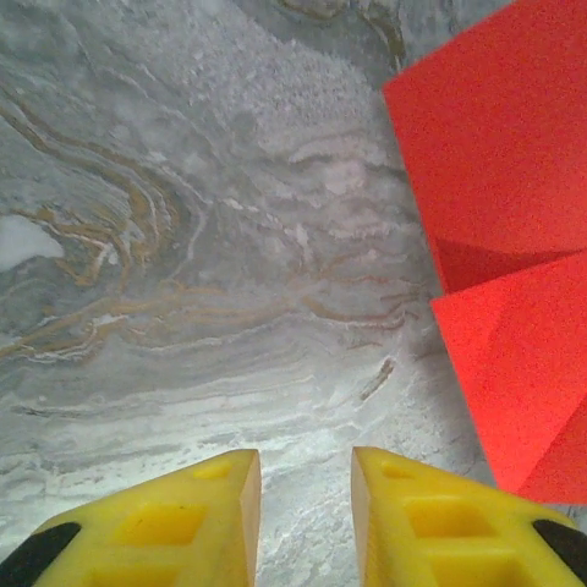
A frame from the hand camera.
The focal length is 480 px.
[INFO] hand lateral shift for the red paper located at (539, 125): right: 9 centimeters
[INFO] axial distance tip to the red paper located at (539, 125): 13 centimeters
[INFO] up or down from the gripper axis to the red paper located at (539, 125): up
